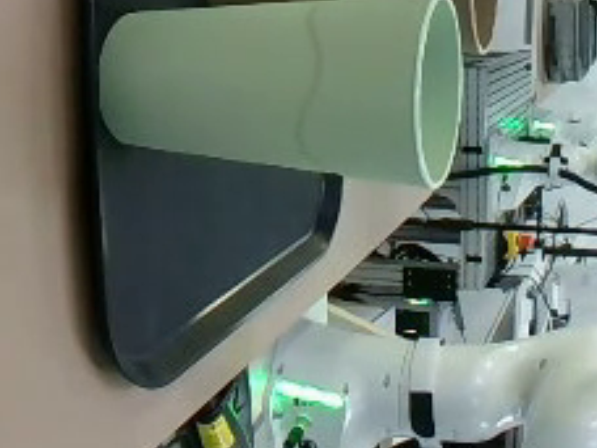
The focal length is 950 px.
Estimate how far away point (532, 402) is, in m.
0.925
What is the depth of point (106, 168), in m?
0.432
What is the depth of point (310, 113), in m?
0.377
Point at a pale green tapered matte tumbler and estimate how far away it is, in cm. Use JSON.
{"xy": [344, 87], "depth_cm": 37.0}
